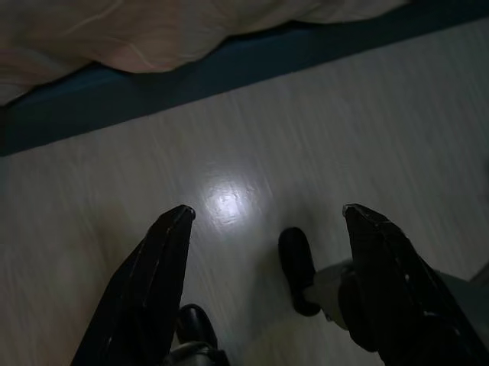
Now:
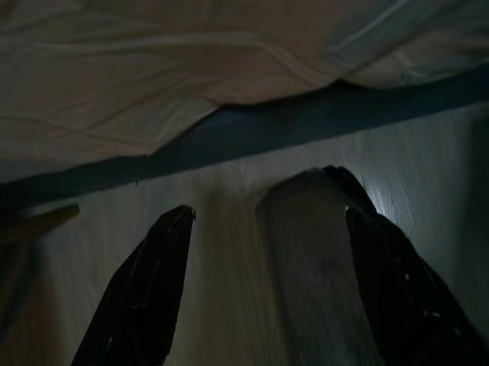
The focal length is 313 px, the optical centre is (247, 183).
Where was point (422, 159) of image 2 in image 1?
[195, 121]
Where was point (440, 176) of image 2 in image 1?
[206, 131]
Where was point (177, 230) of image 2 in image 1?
on the gripper
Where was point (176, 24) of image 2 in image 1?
out of view
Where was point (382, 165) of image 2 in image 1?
[169, 126]
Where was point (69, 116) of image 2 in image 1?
out of view
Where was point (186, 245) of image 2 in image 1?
on the gripper
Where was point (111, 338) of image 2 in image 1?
on the gripper
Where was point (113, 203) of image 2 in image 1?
out of view
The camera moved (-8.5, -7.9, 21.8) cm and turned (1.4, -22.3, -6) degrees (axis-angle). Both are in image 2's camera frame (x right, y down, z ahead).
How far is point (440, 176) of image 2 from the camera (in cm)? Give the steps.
Same point in image 1: (206, 131)
Lens distortion: small
Without the rotation = (206, 131) rotated by (-1.4, 22.3, 6) degrees = (335, 140)
Parallax in x = 335 − 440 = -105 px
Pixels from centre = 335 − 247 = 88 px
Depth = (focal length × move right − pixels from centre × move ahead) / parallax = (313 × (-8.5) − 88 × 21.8) / (-105) = (-2660.5 − 1918.4) / (-105) = -4578.9 / (-105) = 43.6 cm
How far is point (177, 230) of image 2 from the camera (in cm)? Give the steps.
Same point in image 1: it moves with the camera, so can't triangulate
Estimated depth ≈ 9.3 cm
